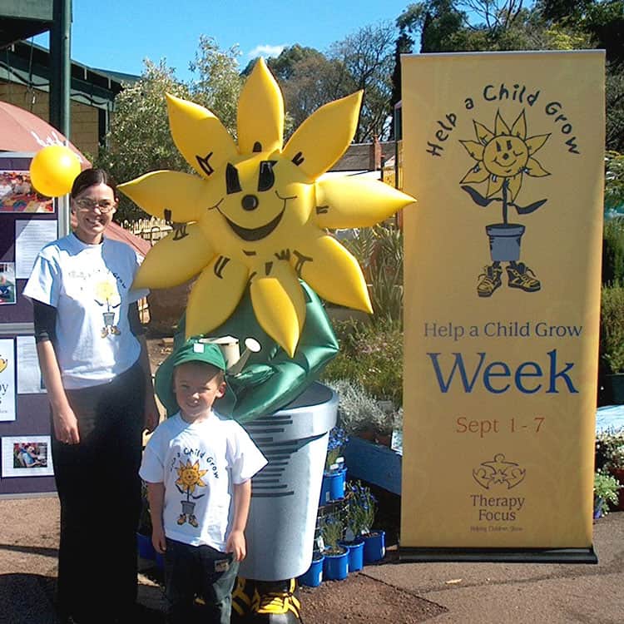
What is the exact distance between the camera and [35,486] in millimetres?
5055

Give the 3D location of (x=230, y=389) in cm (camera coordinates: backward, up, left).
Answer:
(-309, -28, 29)

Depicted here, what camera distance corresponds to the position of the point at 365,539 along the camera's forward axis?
420cm

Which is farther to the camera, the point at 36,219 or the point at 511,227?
the point at 36,219

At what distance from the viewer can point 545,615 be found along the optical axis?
3605 mm

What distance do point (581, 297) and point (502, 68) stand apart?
3.47 ft

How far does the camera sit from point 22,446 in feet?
16.5

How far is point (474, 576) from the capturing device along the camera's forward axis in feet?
13.1

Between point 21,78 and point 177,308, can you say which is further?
point 21,78

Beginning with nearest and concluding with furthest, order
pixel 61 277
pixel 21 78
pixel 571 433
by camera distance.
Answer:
pixel 61 277
pixel 571 433
pixel 21 78

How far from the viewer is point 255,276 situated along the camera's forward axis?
3432mm

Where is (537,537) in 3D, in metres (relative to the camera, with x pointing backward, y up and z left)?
(-3.98, -1.05, -1.05)

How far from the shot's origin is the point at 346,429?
488 cm

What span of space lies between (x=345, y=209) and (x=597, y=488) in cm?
245

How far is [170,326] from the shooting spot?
11547 mm

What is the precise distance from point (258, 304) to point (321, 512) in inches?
47.7

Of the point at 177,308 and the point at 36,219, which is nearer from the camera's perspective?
the point at 36,219

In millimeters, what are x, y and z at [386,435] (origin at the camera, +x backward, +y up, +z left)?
(-4852, -699, -421)

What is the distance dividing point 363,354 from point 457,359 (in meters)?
2.00

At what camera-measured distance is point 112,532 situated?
3.42 m

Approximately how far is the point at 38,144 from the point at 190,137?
204cm

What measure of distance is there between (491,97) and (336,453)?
1.79m

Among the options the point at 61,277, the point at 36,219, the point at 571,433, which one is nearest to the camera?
the point at 61,277
